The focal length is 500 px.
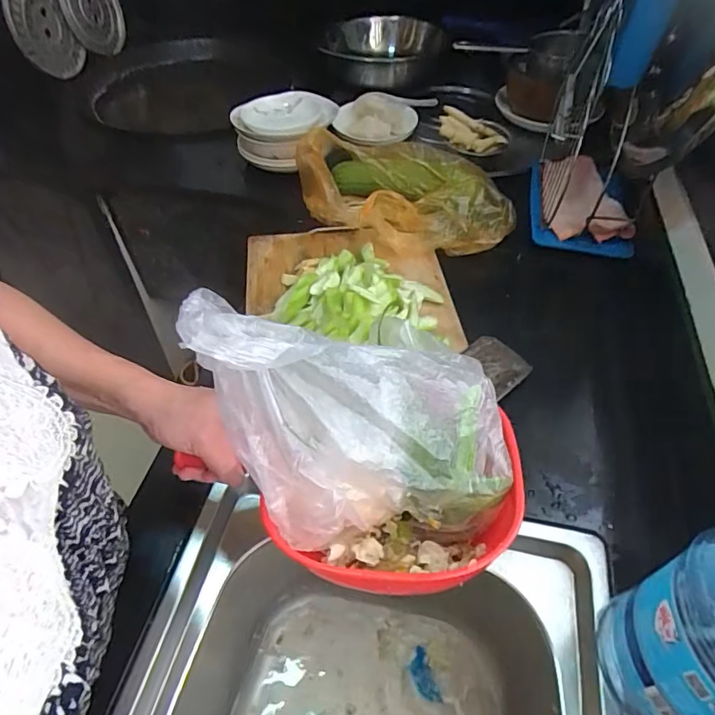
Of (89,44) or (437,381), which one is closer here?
(437,381)

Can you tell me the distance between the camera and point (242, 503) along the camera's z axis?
55.2 centimetres

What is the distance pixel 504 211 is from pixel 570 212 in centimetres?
12.7

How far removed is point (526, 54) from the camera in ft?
3.07

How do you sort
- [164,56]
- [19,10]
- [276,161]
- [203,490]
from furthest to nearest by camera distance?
[164,56] → [19,10] → [276,161] → [203,490]

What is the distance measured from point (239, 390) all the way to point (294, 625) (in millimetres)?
443

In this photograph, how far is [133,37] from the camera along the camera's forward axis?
128.3cm

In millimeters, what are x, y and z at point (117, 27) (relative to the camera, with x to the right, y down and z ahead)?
(-586, -806, 1228)

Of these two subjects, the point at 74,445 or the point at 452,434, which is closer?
the point at 74,445

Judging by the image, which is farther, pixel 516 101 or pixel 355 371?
pixel 516 101

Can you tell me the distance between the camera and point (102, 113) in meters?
1.17

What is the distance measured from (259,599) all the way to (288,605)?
0.04 metres

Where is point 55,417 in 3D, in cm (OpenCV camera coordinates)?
(-17.8, 3.5, 29.6)

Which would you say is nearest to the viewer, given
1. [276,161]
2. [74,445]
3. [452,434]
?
[74,445]

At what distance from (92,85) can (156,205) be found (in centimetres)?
41.6

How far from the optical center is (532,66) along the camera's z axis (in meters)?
0.96

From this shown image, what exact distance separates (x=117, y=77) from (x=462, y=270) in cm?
100.8

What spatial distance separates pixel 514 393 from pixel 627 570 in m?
0.22

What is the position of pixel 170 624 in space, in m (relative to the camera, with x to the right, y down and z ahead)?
(-0.176, 0.252, 0.475)

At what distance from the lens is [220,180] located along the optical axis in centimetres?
93.2

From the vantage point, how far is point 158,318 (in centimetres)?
126.1

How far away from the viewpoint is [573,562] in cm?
50.2

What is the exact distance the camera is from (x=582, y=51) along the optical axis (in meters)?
0.66
